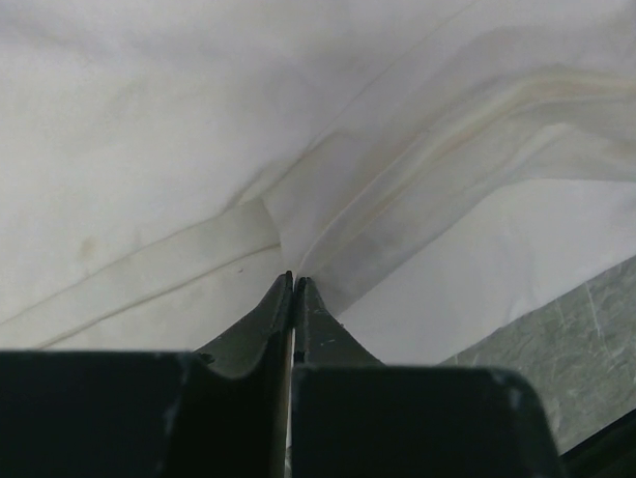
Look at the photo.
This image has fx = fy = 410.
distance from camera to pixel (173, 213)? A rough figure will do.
about 169mm
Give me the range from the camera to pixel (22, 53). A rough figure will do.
about 141mm
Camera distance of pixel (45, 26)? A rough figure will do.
about 141mm
